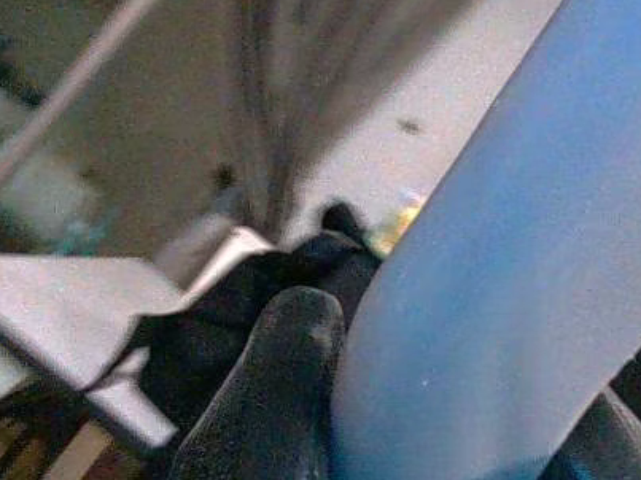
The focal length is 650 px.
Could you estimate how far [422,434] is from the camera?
0.059 metres

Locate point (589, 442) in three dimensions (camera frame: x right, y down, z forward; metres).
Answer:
(0.026, 0.019, 0.060)

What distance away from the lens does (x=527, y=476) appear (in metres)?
0.060

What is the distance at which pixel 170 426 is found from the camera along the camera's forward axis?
57.8 centimetres

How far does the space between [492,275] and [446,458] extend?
1.8 centimetres

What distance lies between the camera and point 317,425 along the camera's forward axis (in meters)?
0.061

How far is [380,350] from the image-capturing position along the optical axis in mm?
61

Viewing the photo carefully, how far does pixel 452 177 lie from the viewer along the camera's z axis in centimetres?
6.2

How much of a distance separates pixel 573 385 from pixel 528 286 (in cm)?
1.1

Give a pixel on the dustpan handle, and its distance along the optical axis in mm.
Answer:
[582, 248], 55 mm

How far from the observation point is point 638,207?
2.17 inches

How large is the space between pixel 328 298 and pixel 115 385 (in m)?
0.529

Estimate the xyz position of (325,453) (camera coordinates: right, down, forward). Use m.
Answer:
(0.000, 0.020, 0.060)

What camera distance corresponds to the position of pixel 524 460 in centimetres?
5.9
